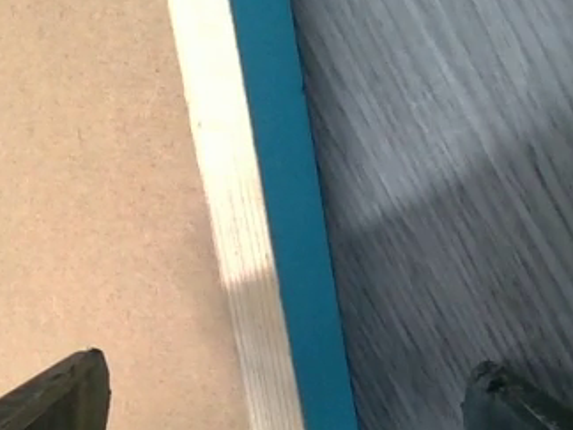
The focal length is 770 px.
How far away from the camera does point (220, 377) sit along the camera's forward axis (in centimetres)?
17.0

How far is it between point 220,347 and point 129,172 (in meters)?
0.045

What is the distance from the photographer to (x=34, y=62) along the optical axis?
177 mm

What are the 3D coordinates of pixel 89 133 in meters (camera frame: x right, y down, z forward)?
(-0.044, -0.018, 0.174)

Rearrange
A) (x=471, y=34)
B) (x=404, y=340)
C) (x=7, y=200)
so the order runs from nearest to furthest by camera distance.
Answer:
(x=471, y=34), (x=404, y=340), (x=7, y=200)

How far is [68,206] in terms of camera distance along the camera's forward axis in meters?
0.183

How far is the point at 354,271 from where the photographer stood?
15.6 cm

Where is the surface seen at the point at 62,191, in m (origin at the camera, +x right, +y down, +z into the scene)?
(-0.053, -0.005, 0.183)

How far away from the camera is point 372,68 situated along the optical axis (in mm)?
144

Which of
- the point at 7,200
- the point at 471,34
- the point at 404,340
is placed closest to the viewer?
the point at 471,34

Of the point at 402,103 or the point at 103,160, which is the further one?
the point at 103,160

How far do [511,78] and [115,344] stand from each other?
0.392 feet

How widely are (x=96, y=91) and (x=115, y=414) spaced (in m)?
0.088

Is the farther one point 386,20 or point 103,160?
point 103,160

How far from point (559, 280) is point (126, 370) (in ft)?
0.369

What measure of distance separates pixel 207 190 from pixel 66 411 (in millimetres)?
49

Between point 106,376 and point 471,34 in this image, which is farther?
point 106,376

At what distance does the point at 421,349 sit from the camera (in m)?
0.152

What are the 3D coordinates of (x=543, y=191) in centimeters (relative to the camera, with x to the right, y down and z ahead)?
(4.4, -0.4, 13.2)

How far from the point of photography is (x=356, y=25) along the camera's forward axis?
0.144 meters

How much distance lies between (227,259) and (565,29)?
7.2 centimetres

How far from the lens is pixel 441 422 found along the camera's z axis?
153 mm

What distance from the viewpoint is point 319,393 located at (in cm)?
15.3
